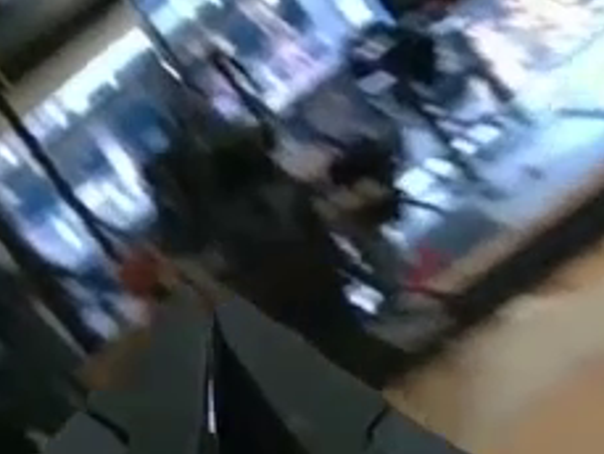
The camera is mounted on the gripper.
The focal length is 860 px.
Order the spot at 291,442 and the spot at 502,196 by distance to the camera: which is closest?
The spot at 291,442.
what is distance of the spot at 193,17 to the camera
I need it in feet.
15.0 feet.
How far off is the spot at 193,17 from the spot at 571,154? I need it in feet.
6.6 feet.
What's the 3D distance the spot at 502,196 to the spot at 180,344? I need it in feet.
14.6 feet.
